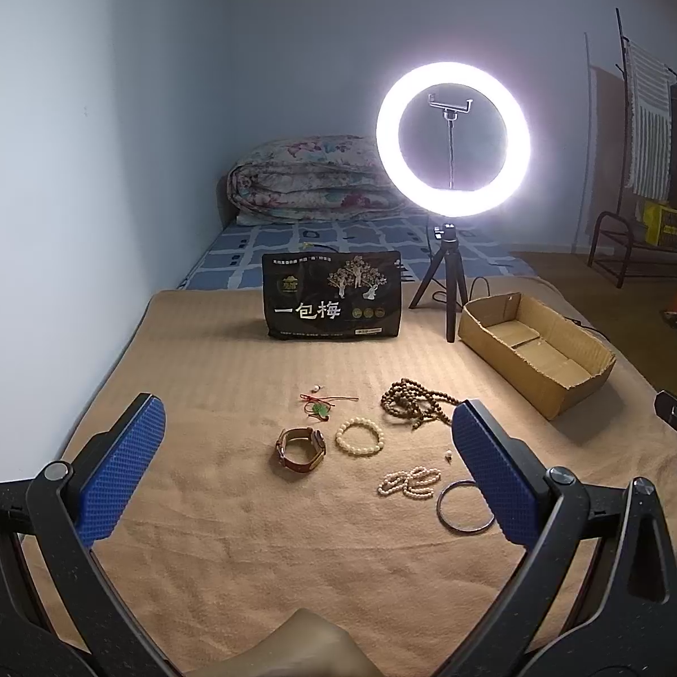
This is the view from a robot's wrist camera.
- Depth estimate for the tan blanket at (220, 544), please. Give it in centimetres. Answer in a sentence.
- The estimated depth of the tan blanket at (220, 544) from the camera is 28 cm.
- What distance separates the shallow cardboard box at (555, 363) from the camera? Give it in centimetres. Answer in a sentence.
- From the lens, the shallow cardboard box at (555, 363) is about 48 cm away.
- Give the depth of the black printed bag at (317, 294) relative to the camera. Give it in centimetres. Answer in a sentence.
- Measured from the camera, the black printed bag at (317, 294) is 59 cm away.
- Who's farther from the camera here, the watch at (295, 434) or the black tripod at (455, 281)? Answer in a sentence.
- Of the pair the watch at (295, 434) and the black tripod at (455, 281), the one farther out is the black tripod.
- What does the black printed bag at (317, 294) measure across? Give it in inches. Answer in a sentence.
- The black printed bag at (317, 294) is approximately 6 in in width.
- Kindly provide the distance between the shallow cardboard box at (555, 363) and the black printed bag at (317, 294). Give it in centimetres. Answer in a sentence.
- The 3D distance between the shallow cardboard box at (555, 363) and the black printed bag at (317, 294) comes to 44 cm.
